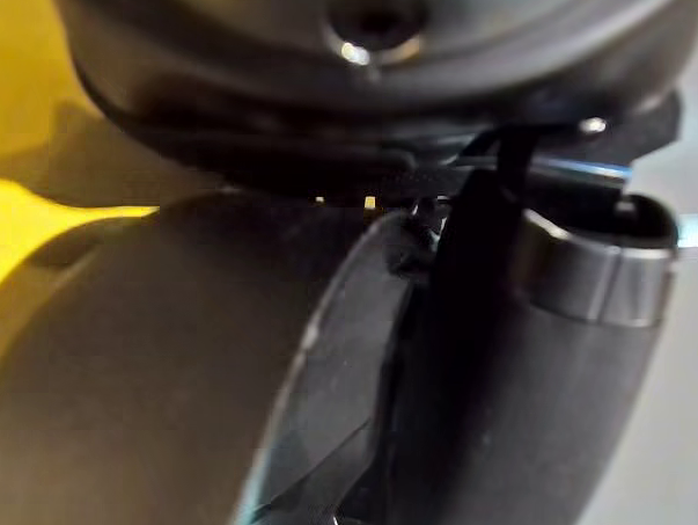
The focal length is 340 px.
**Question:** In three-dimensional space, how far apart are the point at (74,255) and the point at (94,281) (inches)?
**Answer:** Straight line: 0.3 inches.

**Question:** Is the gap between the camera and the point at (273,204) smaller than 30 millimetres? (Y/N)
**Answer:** N.

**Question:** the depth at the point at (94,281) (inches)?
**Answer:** It's about 2.3 inches away.

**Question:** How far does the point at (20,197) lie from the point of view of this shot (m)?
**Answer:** About 0.065 metres.

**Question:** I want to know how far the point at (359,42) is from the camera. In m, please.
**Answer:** Somewhere near 0.044 metres.

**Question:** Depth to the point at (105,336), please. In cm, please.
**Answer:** 5.5 centimetres, roughly.

